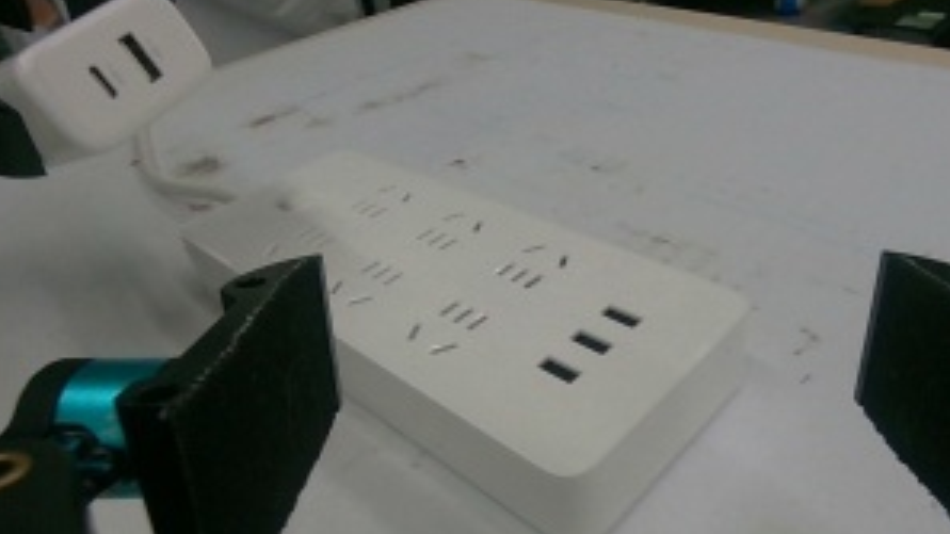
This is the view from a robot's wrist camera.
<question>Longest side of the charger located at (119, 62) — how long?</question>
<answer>4.8 cm</answer>
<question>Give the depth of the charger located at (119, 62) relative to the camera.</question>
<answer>17.7 cm</answer>
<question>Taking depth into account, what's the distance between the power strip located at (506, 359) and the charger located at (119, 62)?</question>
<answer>12.6 cm</answer>
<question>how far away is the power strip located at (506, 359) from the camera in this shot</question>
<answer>19.6 cm</answer>
